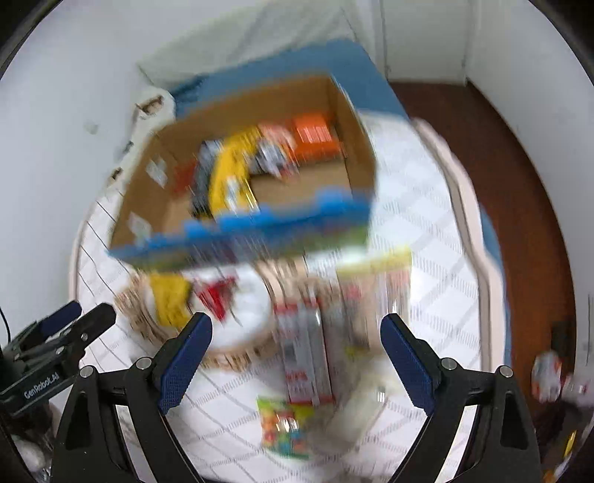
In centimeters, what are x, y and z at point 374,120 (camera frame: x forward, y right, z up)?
(35.6, 14.8, 23.6)

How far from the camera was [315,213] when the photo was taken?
18.7cm

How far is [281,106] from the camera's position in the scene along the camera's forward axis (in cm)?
31.8

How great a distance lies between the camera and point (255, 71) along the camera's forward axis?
100.4cm

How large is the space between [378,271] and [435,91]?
1840mm

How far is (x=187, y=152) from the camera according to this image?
38.1cm

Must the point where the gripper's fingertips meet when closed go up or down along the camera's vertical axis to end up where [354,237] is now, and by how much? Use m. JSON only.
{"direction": "up", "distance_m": 0.049}

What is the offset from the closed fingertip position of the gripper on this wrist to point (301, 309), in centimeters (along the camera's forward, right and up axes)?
(13.7, 0.8, -3.4)

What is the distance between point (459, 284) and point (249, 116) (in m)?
0.390

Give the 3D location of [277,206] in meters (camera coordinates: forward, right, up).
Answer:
(0.306, -0.023, 0.057)

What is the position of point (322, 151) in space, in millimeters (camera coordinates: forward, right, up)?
(295, 39, 134)

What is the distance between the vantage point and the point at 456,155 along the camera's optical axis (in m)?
1.009

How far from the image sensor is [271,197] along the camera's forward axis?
0.314 metres

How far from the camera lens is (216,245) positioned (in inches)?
9.19

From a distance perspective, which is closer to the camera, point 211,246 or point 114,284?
point 211,246

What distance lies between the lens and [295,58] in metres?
0.972

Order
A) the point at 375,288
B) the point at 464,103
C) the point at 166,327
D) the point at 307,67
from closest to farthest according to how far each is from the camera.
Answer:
1. the point at 375,288
2. the point at 166,327
3. the point at 307,67
4. the point at 464,103

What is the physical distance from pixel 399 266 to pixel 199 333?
0.662 ft

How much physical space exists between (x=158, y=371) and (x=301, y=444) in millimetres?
248

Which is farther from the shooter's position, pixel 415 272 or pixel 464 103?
pixel 464 103

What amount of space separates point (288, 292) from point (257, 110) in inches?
11.28

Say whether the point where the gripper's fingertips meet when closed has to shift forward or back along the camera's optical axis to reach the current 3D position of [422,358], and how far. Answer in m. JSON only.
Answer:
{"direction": "back", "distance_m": 0.059}

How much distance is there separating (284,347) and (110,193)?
52.5 cm

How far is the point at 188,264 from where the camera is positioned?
285 millimetres

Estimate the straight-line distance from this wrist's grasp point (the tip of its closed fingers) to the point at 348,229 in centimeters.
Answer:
11.9

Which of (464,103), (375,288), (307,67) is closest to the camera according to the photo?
(375,288)

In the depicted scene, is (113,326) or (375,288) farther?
(113,326)
